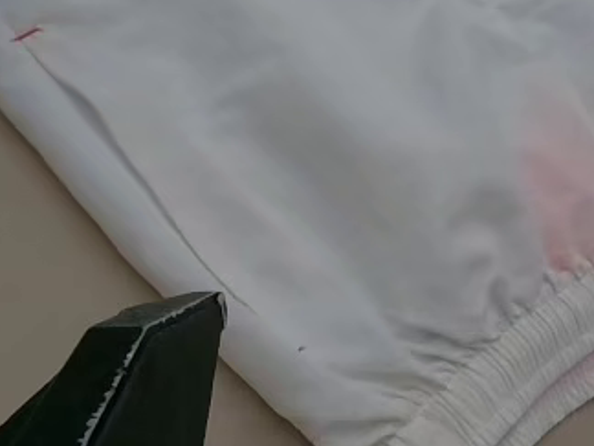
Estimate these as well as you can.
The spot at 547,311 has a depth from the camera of 22 cm.
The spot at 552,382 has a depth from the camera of 21 cm.
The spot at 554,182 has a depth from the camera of 25 cm.
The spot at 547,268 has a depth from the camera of 23 cm.
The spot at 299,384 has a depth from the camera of 20 cm.
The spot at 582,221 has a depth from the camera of 24 cm.
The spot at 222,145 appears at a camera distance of 23 cm.
